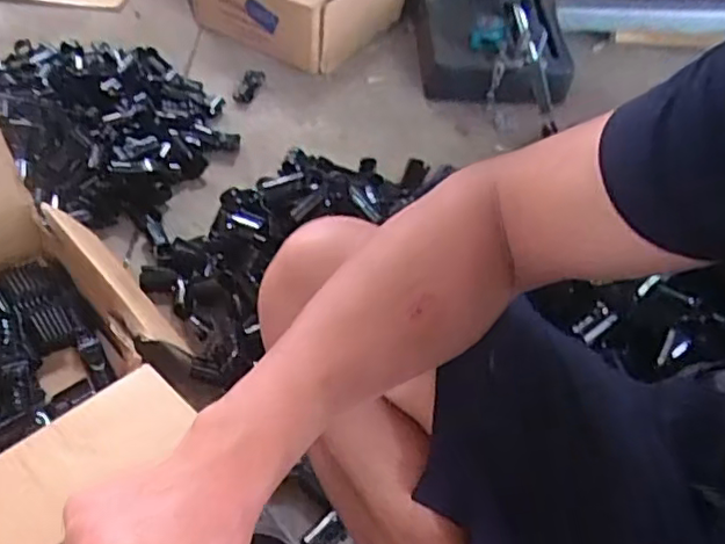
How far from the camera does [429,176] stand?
3.650ft

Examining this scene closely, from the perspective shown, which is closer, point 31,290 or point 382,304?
point 382,304

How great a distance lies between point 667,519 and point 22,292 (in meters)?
0.732

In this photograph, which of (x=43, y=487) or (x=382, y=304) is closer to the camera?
(x=382, y=304)

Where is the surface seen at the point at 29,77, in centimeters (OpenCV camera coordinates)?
(-59.6, -35.2, 116.8)

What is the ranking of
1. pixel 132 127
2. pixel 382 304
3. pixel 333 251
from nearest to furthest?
1. pixel 382 304
2. pixel 333 251
3. pixel 132 127

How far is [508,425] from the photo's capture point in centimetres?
50.1

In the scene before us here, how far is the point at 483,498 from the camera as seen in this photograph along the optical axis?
18.96 inches

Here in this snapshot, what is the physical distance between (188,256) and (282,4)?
1.949 ft

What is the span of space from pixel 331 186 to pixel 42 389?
0.443 m

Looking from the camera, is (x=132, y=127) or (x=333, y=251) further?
(x=132, y=127)

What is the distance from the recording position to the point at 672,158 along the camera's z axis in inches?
14.50

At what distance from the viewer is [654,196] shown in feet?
1.227

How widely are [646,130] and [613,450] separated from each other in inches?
8.71

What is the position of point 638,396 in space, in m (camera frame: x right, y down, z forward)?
(0.184, 0.088, 0.517)

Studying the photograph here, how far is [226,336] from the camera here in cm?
80.1

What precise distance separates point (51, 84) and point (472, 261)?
1002 millimetres

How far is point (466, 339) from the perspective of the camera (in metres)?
0.455

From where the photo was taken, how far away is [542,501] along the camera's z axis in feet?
1.576

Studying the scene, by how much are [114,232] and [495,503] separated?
757 millimetres

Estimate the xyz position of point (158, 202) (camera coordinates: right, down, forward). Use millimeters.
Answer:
(-331, -113, 1079)

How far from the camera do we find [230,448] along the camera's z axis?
0.348 metres

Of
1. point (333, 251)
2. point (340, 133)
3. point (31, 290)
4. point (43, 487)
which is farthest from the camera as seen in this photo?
point (340, 133)
